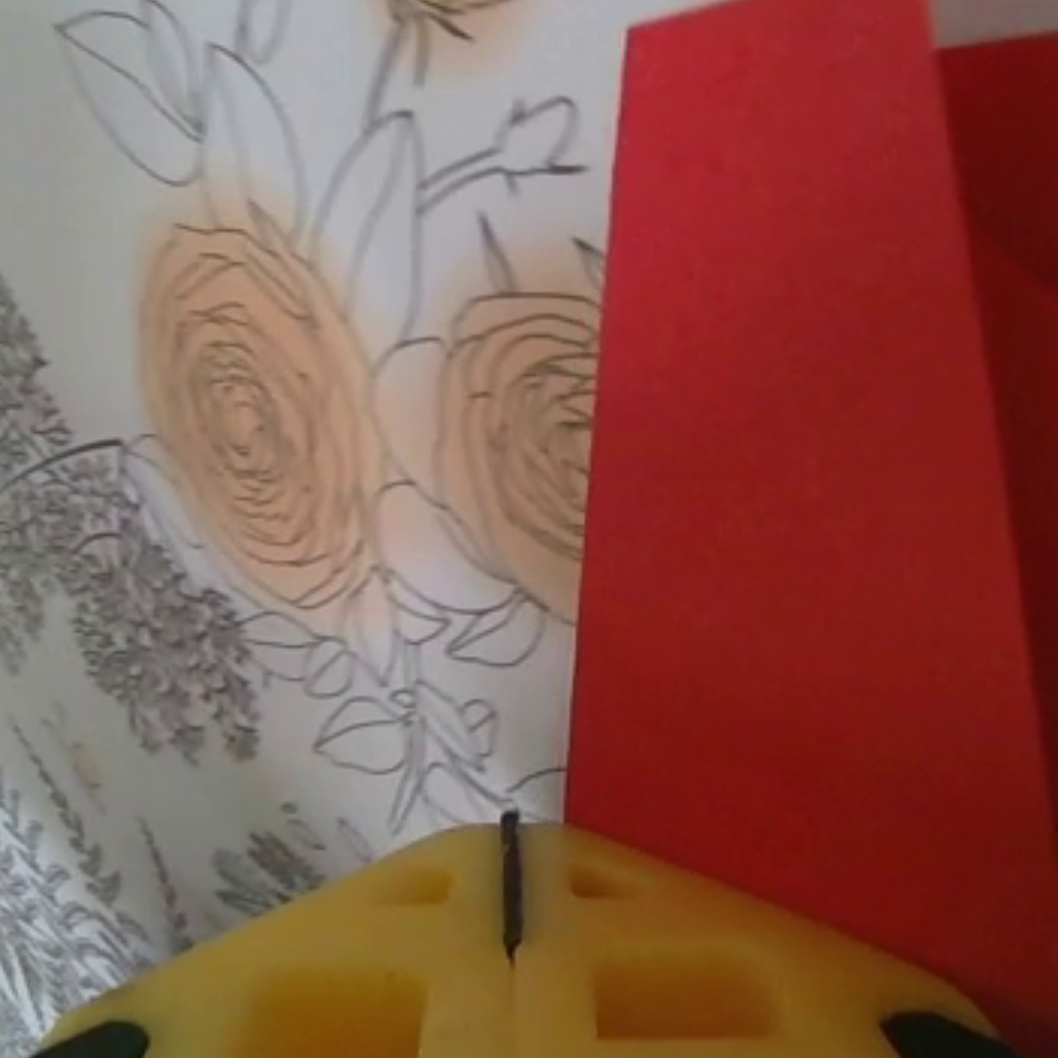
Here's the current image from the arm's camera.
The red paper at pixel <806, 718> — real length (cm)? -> About 5.6 centimetres, I think.
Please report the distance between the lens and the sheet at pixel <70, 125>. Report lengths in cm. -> The depth is 12.3 centimetres.
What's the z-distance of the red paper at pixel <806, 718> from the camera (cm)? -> Somewhere near 7.2 centimetres.
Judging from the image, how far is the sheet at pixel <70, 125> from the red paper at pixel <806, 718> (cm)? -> Straight line: 9.6 centimetres.
